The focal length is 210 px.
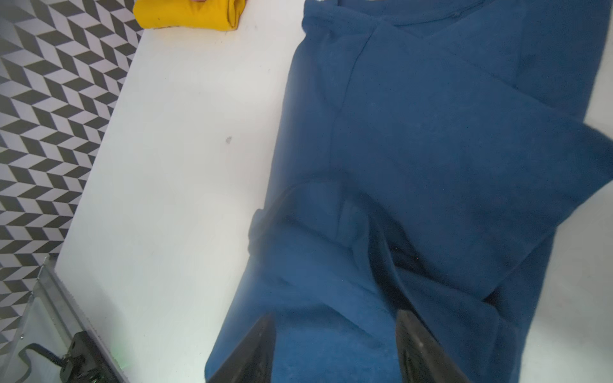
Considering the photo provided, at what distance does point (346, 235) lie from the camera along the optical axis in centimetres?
17.9

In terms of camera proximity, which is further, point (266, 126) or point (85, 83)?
point (85, 83)

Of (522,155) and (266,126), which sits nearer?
(522,155)

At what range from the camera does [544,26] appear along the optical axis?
157 millimetres

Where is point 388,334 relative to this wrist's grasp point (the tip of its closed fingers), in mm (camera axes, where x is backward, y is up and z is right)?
(-67, -46, 52)

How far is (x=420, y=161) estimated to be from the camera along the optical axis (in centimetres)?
17.5

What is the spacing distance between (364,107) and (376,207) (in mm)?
88

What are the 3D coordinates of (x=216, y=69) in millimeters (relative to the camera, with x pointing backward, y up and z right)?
(-300, 167, -135)

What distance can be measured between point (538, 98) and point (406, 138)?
88 millimetres

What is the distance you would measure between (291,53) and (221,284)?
262mm

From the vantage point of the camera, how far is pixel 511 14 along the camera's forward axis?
0.17 metres

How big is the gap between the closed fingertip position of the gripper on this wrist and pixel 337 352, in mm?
105

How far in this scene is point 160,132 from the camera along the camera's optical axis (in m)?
0.33

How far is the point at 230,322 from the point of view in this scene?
0.701 feet

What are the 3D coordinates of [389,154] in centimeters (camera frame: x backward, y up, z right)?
(-18.6, 3.4, 6.6)

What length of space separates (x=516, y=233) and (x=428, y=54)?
0.15 m

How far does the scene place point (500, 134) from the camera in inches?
6.04

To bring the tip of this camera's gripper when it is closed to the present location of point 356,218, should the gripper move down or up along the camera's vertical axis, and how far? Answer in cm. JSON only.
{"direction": "up", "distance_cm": 3.4}

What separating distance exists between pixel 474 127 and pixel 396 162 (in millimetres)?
59

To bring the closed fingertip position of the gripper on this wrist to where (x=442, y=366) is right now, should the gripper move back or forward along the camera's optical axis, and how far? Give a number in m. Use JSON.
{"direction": "back", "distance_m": 0.033}

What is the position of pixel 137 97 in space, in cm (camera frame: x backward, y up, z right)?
(-37.3, 16.1, -30.6)

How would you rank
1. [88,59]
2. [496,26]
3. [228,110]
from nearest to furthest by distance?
[496,26]
[228,110]
[88,59]

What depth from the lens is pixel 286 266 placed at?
190 millimetres

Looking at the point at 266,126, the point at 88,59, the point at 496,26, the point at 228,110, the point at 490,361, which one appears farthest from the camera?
the point at 88,59

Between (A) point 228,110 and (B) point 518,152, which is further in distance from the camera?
(A) point 228,110

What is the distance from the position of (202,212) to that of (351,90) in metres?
0.22

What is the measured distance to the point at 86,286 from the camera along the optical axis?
34.7cm
